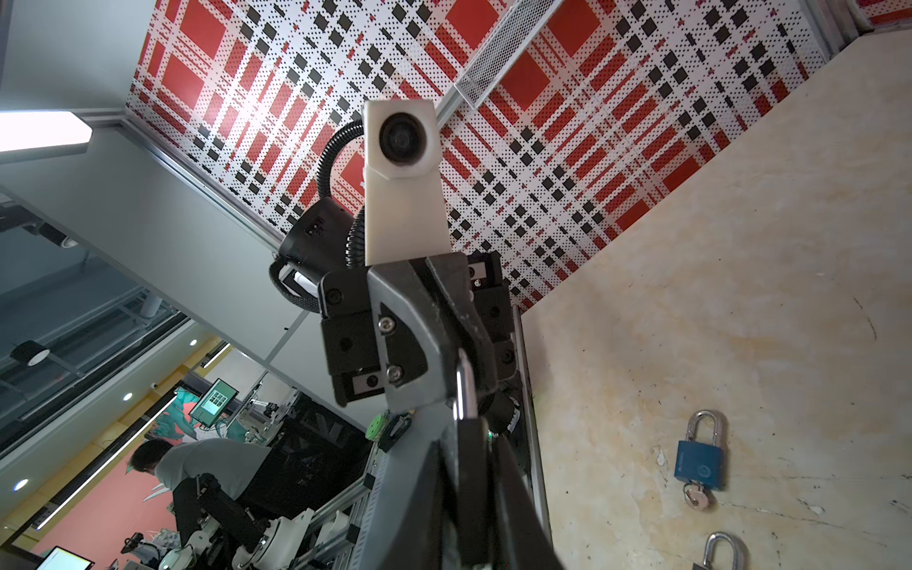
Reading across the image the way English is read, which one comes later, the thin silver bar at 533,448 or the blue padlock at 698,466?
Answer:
the blue padlock
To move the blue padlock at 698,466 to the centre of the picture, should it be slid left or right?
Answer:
left
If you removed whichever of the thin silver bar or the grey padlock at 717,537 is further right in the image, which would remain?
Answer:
the thin silver bar
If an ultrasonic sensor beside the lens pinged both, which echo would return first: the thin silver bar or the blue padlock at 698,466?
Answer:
the blue padlock
